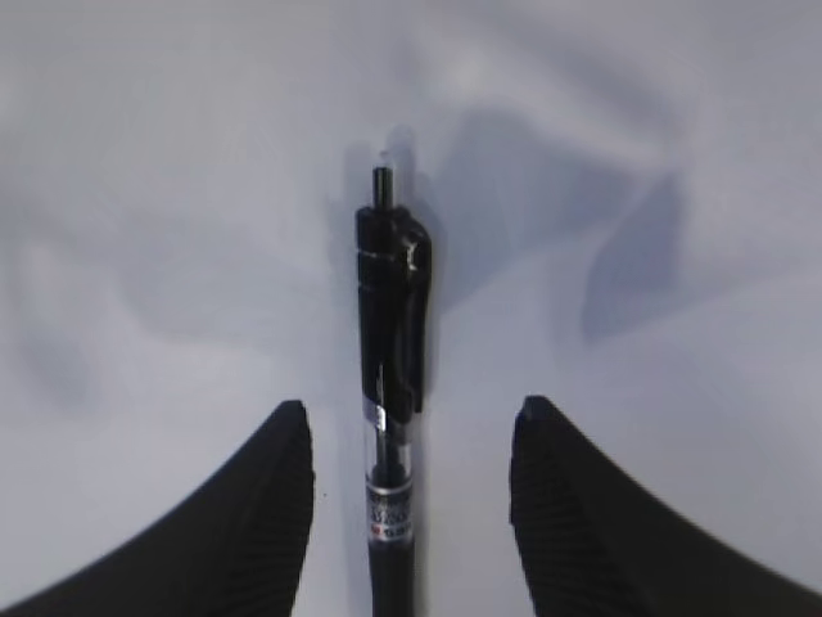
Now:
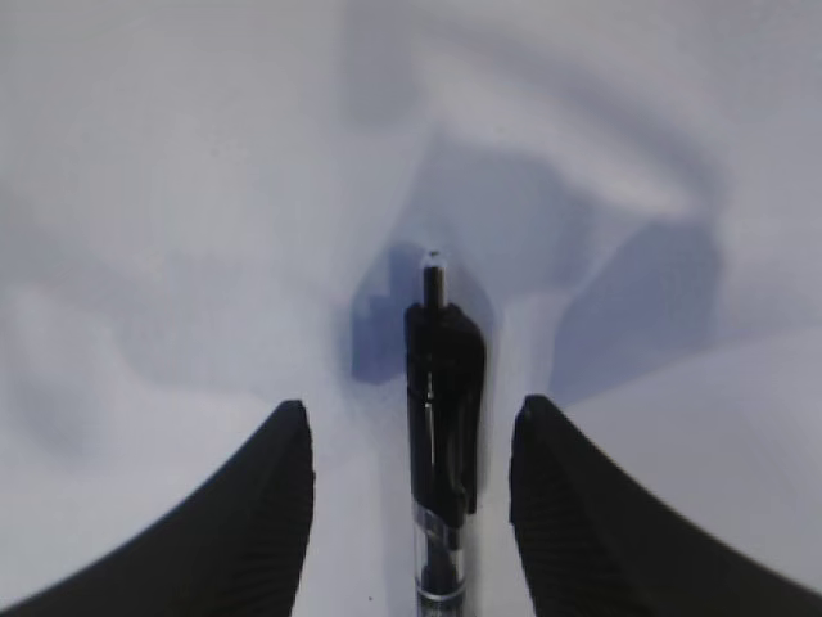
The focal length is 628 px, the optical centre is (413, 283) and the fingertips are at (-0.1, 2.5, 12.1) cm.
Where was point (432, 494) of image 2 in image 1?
[381, 390]
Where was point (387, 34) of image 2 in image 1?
out of view
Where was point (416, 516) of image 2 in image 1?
[367, 411]
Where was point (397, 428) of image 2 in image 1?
[350, 331]
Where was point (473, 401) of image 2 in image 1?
[420, 299]
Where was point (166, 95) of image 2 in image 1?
out of view
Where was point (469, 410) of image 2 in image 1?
[416, 308]
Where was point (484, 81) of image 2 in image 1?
out of view
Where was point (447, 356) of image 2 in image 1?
[396, 254]
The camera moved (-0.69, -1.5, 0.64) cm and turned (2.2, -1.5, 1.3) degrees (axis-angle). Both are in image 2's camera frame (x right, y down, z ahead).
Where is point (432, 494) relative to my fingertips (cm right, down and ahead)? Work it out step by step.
Same point in image 1: (381, 390)
Lens distortion: small
Without the rotation = (381, 390) rotated by (-2.2, 1.5, -1.3) degrees = (400, 415)
Parallax in y = 415 − 494 = -79 px
Pixels from centre = 415 − 283 = 132 px
Depth = (focal length × move down − pixels from centre × move ahead) / parallax = (628 × (-1.5) − 132 × 0.64) / (-79) = (-942 − 84.48) / (-79) = -1026.48 / (-79) = 13.0 cm
Right of the camera = (x − centre x) × depth / focal length = (432 − 413) × 13.0 / 628 = 0.4 cm
Down from the camera = (y − centre y) × depth / focal length = (494 − 283) × 13.0 / 628 = 4.4 cm
Offset = (right, down, depth) − fingertips = (0.4, 4.4, 13.0) − (-0.1, 2.5, 12.1) = (0.5, 1.9, 0.9) cm
Would closing now pinch that exact spot? no
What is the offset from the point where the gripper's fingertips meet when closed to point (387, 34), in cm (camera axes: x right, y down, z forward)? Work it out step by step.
Same point in image 1: out of view, so can't triangulate
Depth ≈ 11.0 cm
Right of the camera = (x − centre x) × depth / focal length = (387 − 413) × 11.0 / 628 = -0.5 cm
Down from the camera = (y − centre y) × depth / focal length = (34 − 283) × 11.0 / 628 = -4.4 cm
Offset = (right, down, depth) − fingertips = (-0.5, -4.4, 11.0) − (-0.1, 2.5, 12.1) = (-0.4, -6.9, -1.1) cm
Would closing now pinch that exact spot? no
